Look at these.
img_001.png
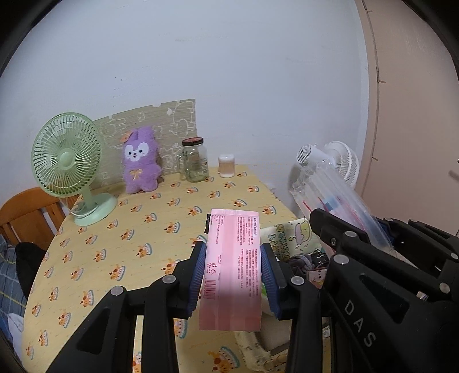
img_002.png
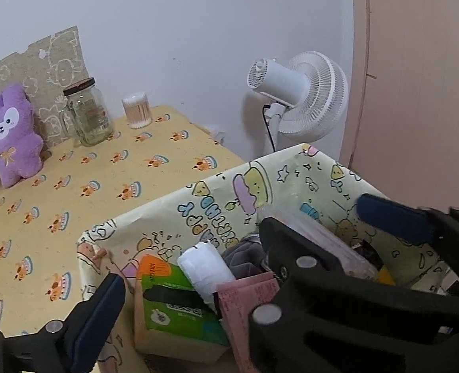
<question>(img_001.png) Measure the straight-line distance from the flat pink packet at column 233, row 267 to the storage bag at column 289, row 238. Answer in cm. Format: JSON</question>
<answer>{"result_cm": 15.2}</answer>
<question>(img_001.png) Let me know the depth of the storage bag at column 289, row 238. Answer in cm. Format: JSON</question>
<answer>{"result_cm": 24.0}</answer>
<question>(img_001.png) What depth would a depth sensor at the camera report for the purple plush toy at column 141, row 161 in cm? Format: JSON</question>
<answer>{"result_cm": 50.9}</answer>
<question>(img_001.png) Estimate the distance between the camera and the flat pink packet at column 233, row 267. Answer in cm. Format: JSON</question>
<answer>{"result_cm": 11.3}</answer>
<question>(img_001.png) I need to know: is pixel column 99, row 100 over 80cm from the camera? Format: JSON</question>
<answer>{"result": false}</answer>
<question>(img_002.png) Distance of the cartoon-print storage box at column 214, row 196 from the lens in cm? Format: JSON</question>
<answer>{"result_cm": 16.9}</answer>
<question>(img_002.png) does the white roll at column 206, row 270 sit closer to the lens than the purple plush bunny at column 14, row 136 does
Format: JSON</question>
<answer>{"result": true}</answer>
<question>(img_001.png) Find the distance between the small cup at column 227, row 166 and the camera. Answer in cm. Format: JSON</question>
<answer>{"result_cm": 59.6}</answer>
